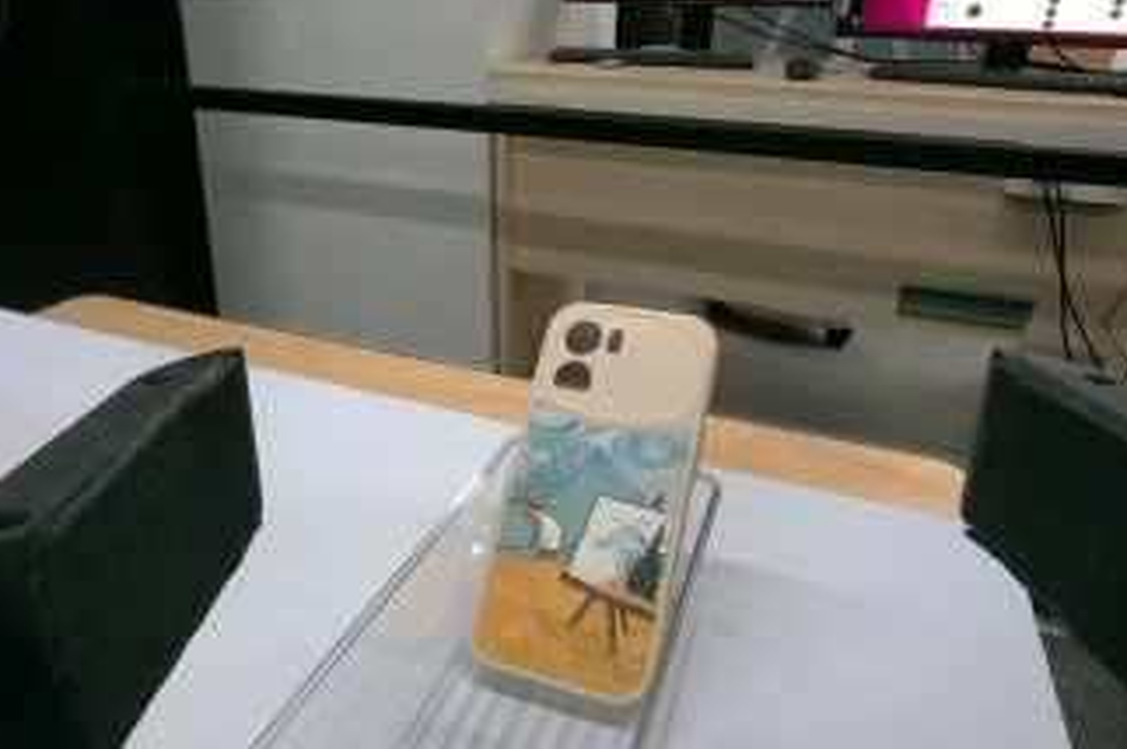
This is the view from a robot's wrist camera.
- Would the phone case at (586, 540) go between two walls 6 inches apart? Write 1 for yes and 0 for no.
- 1
- I need the length of the phone case at (586, 540). Use a full sentence.
- A ruler laid along the phone case at (586, 540) would read about 6.4 inches.
